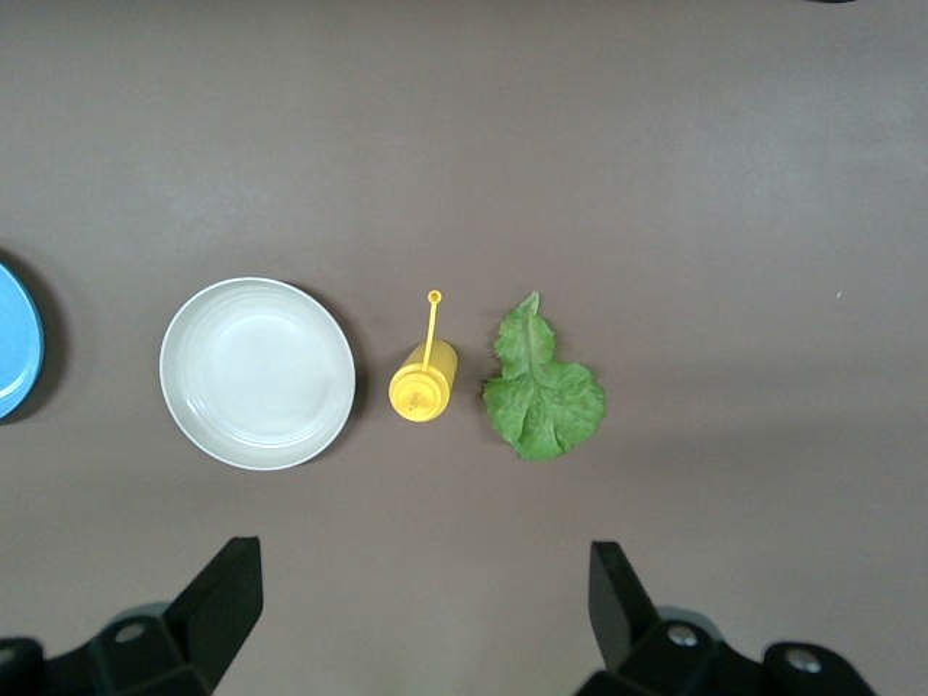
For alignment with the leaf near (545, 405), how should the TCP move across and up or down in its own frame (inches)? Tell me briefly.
The gripper should go 3.7 inches right and 1.7 inches down.
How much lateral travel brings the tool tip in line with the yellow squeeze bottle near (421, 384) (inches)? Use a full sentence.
Measured sideways from the fingers, the position of the yellow squeeze bottle near (421, 384) is 0.9 inches left.
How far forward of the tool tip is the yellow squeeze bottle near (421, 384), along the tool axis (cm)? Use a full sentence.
Only counting the approach direction, the yellow squeeze bottle near (421, 384) is forward of the fingertip plane by 26.9 centimetres.
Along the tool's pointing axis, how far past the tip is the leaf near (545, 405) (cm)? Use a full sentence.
The gripper's remaining advance to be level with the leaf near (545, 405) is 40.7 centimetres.
